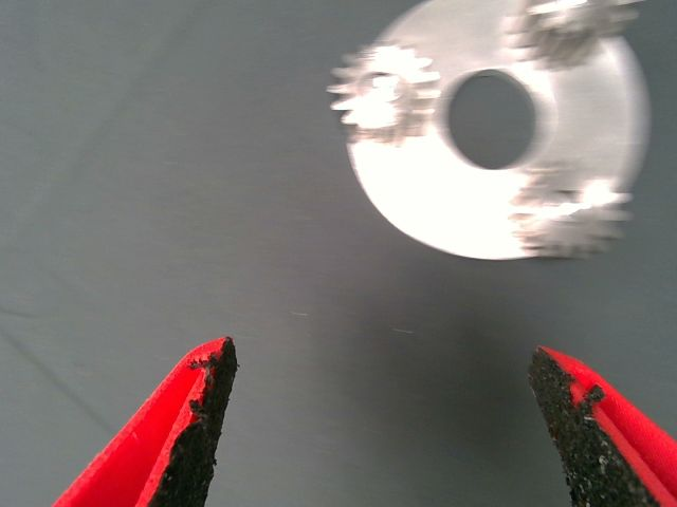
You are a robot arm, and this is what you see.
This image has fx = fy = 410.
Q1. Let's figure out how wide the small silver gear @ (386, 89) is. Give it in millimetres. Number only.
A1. 55

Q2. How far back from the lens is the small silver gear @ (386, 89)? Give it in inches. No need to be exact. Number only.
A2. 8

